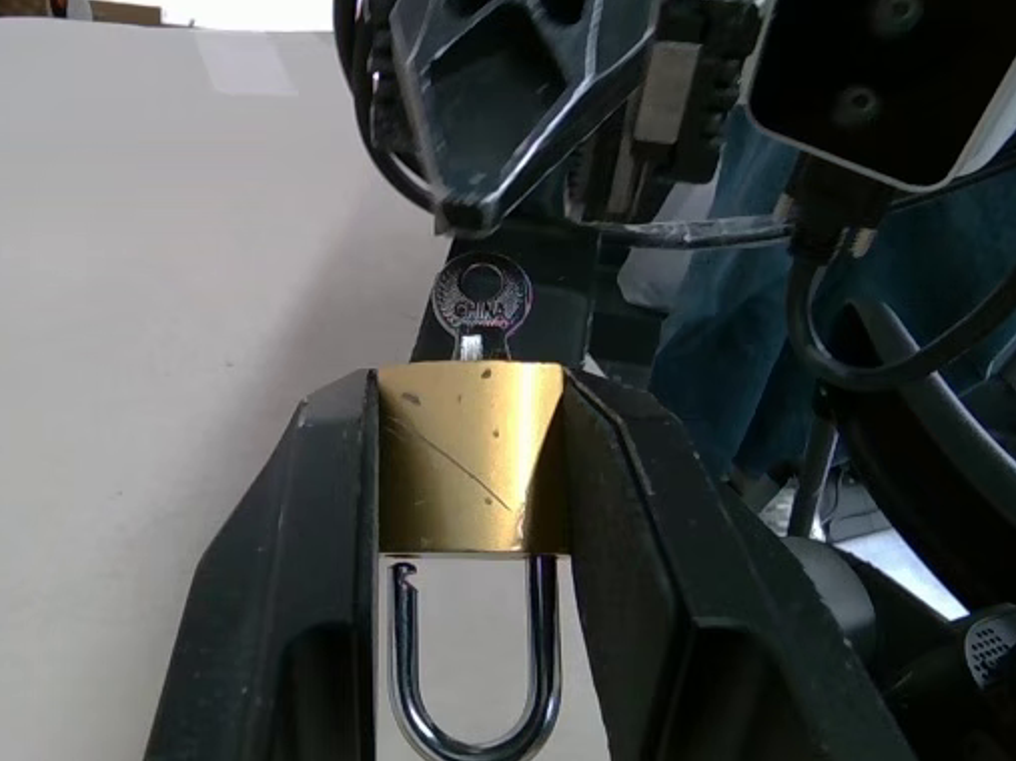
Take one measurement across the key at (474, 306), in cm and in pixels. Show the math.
Actual span ≈ 1.5 cm
Edge pixels: (433, 306), (530, 306)
Span in the image = 530 - 433 = 97 px
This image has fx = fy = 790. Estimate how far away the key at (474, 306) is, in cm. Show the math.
Distance from the camera = focal length × actual span / span in the image = 790 × 1.5 / 97 = 12.2 cm
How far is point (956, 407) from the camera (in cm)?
42.7
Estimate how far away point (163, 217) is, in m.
0.380
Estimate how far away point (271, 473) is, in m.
0.082
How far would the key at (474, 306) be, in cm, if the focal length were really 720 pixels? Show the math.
Distance from the camera = focal length × actual span / span in the image = 720 × 1.5 / 97 = 11.1 cm
